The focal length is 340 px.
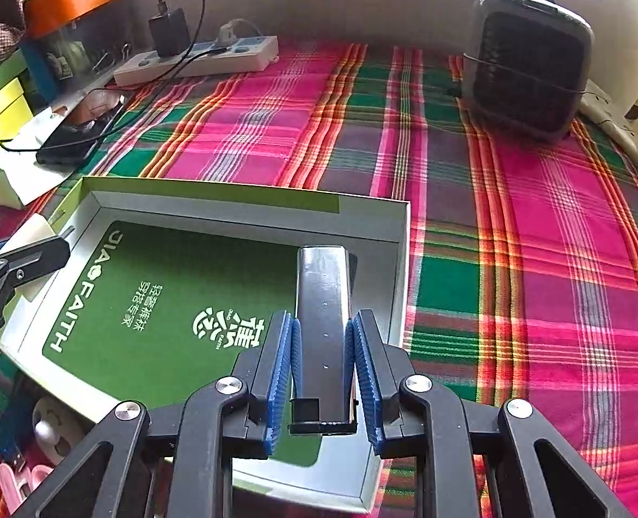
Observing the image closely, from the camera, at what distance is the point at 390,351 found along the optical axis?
9.4 cm

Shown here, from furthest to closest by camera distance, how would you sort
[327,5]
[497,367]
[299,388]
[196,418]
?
[327,5] > [497,367] > [299,388] > [196,418]

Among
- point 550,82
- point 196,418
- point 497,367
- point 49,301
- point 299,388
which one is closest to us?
point 196,418

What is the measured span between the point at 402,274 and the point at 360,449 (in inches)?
3.32

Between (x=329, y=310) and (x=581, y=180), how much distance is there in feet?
0.865

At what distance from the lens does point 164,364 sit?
0.522ft

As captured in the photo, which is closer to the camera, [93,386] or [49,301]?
[93,386]

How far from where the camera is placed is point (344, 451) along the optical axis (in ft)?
0.434

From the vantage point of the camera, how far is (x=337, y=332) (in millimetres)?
122

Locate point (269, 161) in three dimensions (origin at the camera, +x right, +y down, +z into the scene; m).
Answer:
(-0.039, -0.075, 0.249)

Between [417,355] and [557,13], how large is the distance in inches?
11.22

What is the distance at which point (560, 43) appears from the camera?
17.6 centimetres

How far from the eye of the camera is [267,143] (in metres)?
0.263

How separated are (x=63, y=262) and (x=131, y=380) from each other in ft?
0.241

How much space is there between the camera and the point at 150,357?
0.161 m

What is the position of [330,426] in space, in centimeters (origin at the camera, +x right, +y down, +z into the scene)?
(0.4, 5.8, 10.6)

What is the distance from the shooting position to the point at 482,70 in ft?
0.768

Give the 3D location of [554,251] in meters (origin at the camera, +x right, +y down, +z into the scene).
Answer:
(0.159, -0.002, 0.186)

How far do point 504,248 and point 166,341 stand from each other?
0.209 m

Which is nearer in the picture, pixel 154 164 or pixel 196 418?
pixel 196 418

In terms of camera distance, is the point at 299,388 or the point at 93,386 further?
the point at 93,386

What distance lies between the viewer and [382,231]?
18.4cm

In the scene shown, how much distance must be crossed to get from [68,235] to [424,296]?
0.252 meters
